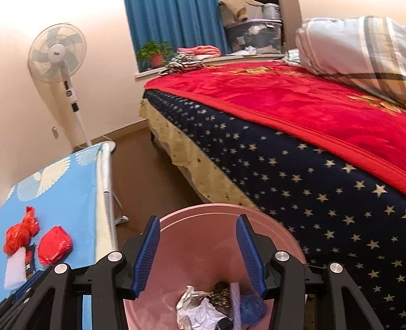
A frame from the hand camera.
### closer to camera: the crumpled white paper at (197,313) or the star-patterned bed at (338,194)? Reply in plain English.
Of the crumpled white paper at (197,313) and the star-patterned bed at (338,194), the one in front from the camera's view is the star-patterned bed.

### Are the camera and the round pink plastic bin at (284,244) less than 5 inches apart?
No

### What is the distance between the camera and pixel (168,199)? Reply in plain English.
The camera is separated from pixel (168,199) by 35.3 inches.

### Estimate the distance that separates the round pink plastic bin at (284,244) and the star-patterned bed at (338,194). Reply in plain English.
The distance separating the round pink plastic bin at (284,244) and the star-patterned bed at (338,194) is roughly 4.9 inches.

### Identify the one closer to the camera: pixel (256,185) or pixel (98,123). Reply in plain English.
In the depth comparison of pixel (256,185) and pixel (98,123), the closer one is pixel (256,185).

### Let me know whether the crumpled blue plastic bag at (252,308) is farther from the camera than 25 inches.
No

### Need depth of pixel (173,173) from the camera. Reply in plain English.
Along the camera's viewing axis, pixel (173,173) is 41.7 inches out.

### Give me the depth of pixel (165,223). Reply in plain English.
From the look of it, pixel (165,223) is 11.8 inches from the camera.

